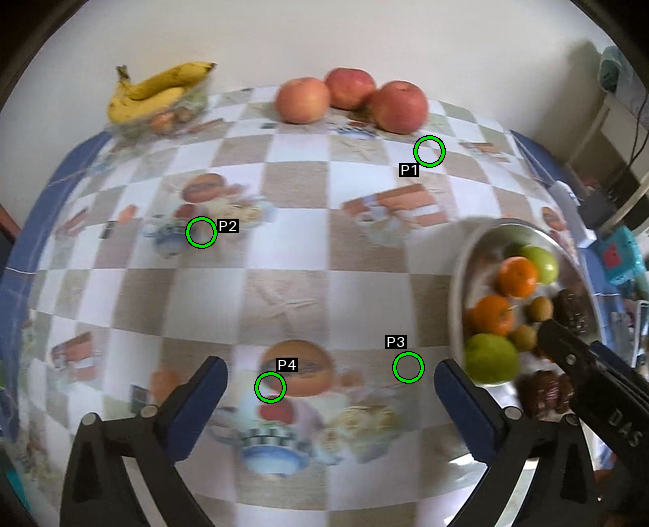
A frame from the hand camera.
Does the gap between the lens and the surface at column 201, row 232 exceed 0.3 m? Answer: no
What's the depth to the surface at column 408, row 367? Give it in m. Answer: 0.166
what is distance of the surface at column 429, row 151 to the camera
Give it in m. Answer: 0.259
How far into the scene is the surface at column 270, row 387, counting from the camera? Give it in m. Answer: 0.155
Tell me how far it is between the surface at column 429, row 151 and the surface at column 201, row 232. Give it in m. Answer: 0.274
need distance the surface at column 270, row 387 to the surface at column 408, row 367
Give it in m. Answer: 0.097
